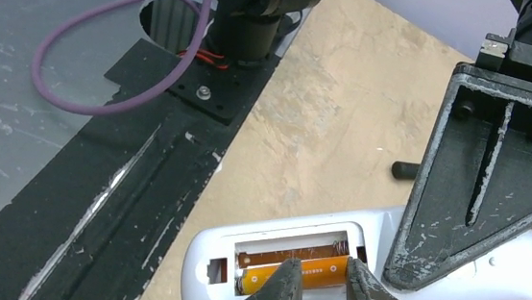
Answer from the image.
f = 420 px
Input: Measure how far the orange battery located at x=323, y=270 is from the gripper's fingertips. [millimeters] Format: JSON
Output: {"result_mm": 5}
